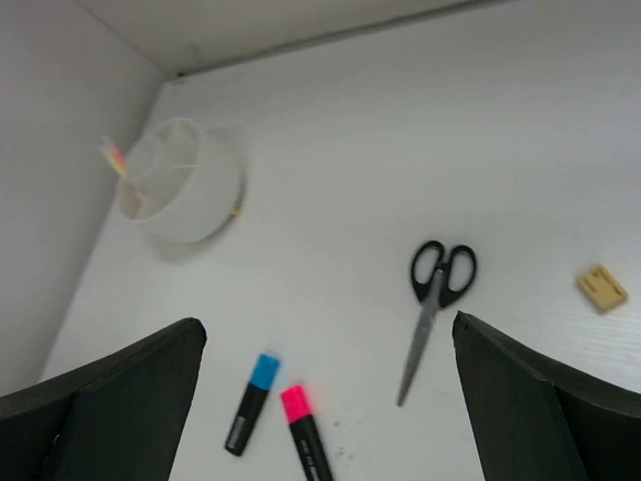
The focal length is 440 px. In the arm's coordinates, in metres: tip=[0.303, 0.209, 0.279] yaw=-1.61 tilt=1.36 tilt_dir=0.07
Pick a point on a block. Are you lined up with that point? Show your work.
Block: at (598, 283)
Spot straight below the gripper: (489, 415)
Error right in the picture ≈ 0.101 m
Error up in the picture ≈ 0.090 m
Picture right, in the arm's axes = (cos(yaw), sin(yaw)) = (cos(-1.61), sin(-1.61)) = (-0.039, -0.999)
Picture up, in the arm's axes = (-sin(yaw), cos(yaw)) = (0.999, -0.039)
Move = error right * picture right + error up * picture up = 0.101 * (-0.039, -0.999) + 0.090 * (0.999, -0.039) = (0.086, -0.104) m
Target = tip + move = (0.303, 0.209) + (0.086, -0.104) = (0.389, 0.105) m
Length of the move = sqrt(0.086^2 + (-0.104)^2) = 0.135 m
Lined up (within 0.02 m)? 0.135 >= 0.02, so no
